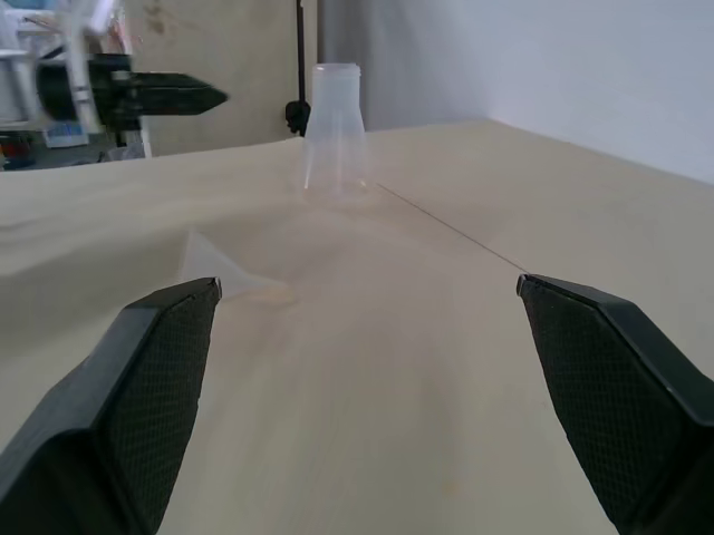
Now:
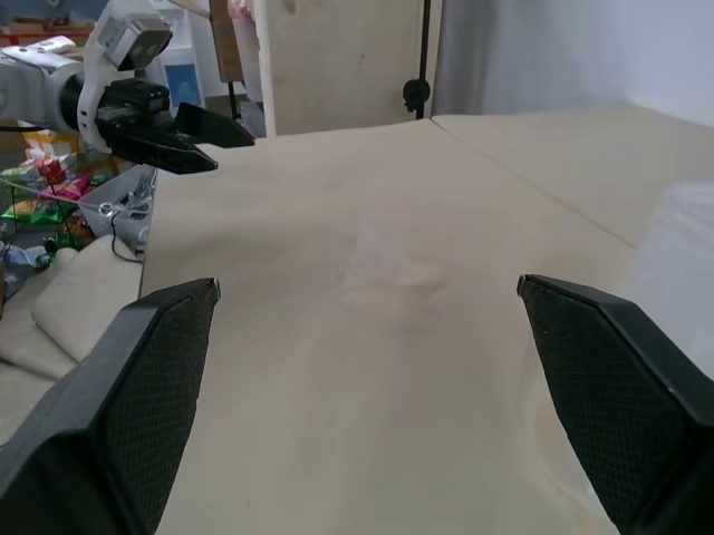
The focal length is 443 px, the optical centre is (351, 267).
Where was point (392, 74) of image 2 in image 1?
[272, 96]
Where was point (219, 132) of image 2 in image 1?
moved
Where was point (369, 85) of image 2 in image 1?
[250, 107]
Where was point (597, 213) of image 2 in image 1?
[465, 222]
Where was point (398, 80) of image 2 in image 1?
[278, 103]
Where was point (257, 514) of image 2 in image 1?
out of view
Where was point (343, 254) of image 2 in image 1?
hidden
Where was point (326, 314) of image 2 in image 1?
hidden
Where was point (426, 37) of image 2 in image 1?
[303, 60]
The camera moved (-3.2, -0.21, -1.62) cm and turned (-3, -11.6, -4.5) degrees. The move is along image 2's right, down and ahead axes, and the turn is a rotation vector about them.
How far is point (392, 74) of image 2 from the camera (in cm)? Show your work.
Same point in image 1: (272, 96)
Lens distortion: small
With the camera's turn undone = (272, 96) rotated by (3, 11.6, 4.5) degrees = (376, 69)
Shift in x = 376 - 392 = -16 px
Pixels from centre = 376 - 351 = 25 px
Depth = (focal length * move right - pixels from centre * move ahead) / shift = (443 * (-3.2) - 25 * (-1.62)) / (-16) = (-1417.6 - (-40.5)) / (-16) = -1377.1 / (-16) = 86.1 cm
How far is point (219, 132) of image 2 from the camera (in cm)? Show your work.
Same point in image 1: it moved, so can't triangulate
Depth by eye ≈ 36.7 cm
